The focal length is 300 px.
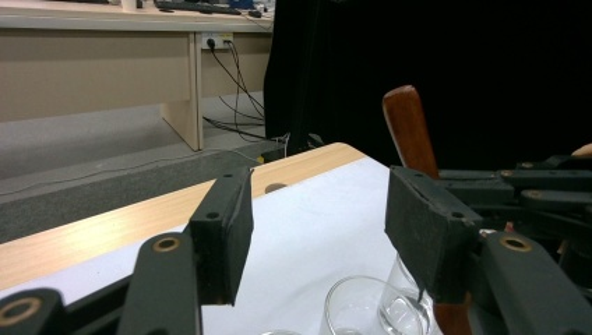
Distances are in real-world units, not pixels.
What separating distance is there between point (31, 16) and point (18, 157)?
2.812 ft

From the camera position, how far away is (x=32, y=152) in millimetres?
1616

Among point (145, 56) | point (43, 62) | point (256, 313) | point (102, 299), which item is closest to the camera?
point (102, 299)

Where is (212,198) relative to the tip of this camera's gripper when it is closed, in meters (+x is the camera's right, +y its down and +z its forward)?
(-0.033, 0.001, -0.029)

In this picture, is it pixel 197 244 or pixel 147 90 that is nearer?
pixel 197 244

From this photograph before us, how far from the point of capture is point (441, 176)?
6.31 inches

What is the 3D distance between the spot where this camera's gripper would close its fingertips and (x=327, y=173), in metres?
0.438

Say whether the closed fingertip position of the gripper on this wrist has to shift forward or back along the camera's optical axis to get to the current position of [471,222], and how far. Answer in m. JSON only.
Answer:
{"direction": "back", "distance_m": 0.054}

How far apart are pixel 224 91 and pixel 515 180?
1.715 m

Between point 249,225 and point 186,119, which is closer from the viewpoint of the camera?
point 249,225

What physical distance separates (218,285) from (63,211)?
61.25 inches

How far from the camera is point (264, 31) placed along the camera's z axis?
165.1 cm

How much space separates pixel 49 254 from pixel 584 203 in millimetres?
477

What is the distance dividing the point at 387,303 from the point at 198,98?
5.337 feet

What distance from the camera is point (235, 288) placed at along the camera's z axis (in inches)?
3.31

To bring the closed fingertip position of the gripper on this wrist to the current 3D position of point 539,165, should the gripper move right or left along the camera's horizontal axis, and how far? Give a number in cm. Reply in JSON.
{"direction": "right", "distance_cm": 13.3}

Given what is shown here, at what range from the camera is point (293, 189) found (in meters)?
0.497

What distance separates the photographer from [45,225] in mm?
1209

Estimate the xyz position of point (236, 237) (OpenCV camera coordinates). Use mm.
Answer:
(-16, 19, 83)

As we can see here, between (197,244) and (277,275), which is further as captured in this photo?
(277,275)

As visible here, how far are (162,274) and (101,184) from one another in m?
1.684

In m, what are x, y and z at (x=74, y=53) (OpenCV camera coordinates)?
(-0.898, -0.467, 1.223)

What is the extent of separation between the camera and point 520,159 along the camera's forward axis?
39.88 inches

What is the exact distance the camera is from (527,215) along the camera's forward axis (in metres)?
0.134

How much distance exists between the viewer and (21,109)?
3.973 ft

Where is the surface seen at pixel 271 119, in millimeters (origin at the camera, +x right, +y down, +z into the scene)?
(-131, -272, 1692)

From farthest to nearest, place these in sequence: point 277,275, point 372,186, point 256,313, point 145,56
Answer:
point 145,56 > point 372,186 > point 277,275 > point 256,313
